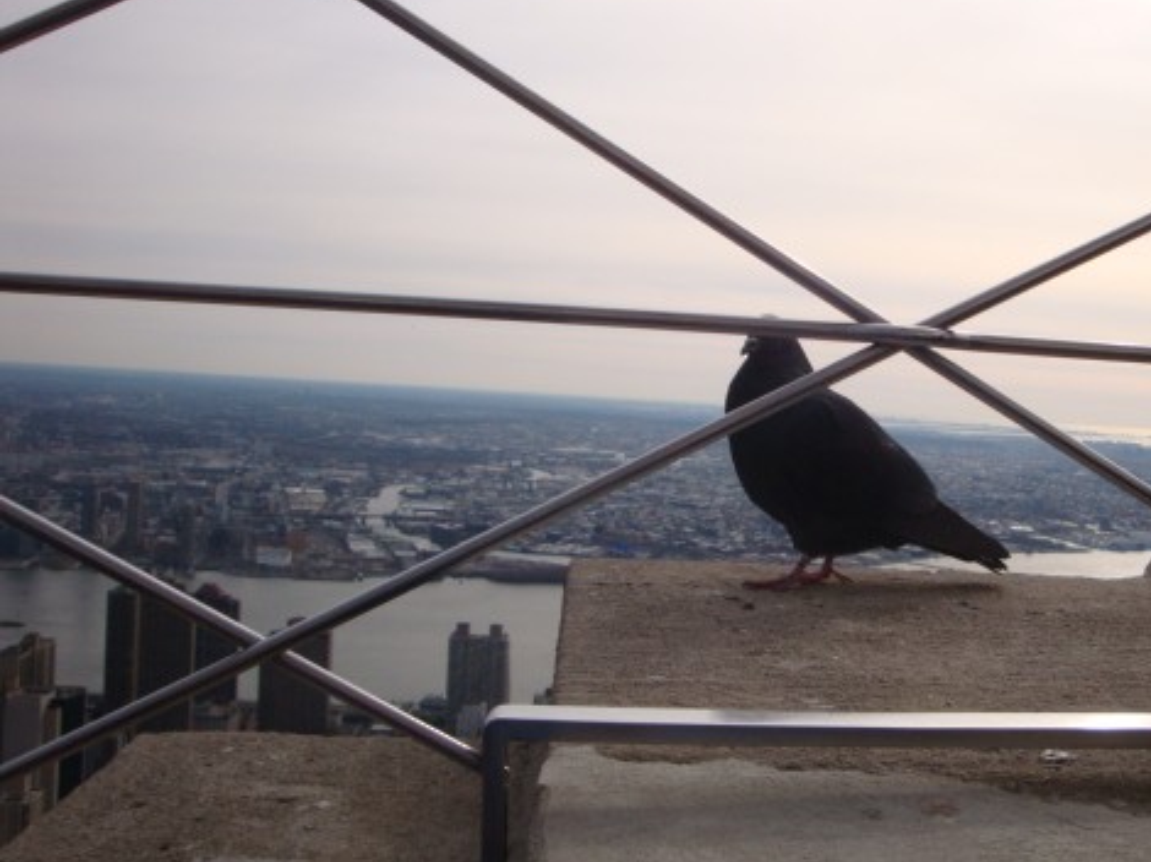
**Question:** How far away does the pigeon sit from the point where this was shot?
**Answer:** about 1.72 metres

